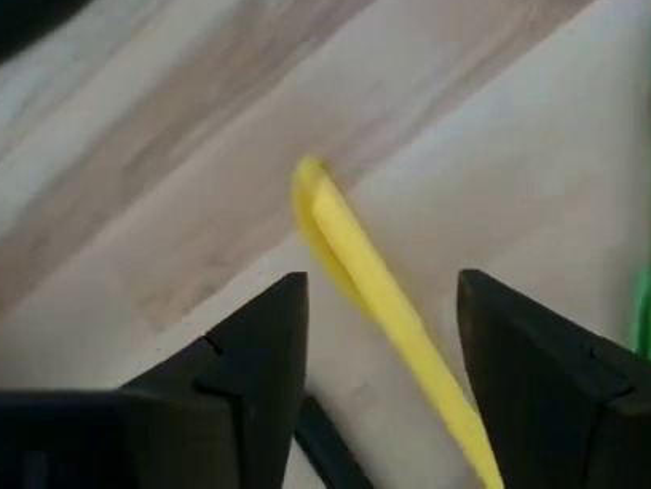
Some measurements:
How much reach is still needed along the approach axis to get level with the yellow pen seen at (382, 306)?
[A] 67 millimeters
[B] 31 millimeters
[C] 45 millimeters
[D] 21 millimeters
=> C
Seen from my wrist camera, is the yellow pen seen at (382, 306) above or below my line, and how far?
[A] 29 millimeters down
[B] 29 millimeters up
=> A
